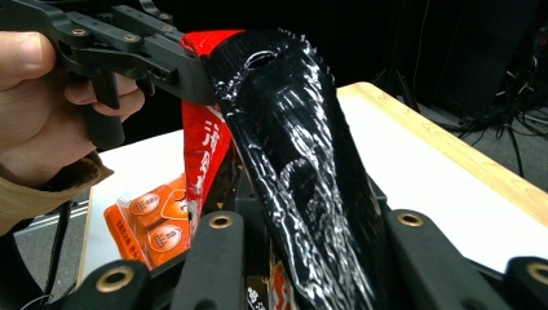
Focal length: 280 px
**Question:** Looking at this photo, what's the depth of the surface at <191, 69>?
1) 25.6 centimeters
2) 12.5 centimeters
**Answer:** 2)

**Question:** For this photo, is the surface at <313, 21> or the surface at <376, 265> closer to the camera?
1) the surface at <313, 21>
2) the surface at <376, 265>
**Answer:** 2)

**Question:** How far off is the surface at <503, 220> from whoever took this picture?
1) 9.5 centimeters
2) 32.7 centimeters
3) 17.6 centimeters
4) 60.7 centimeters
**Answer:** 2)

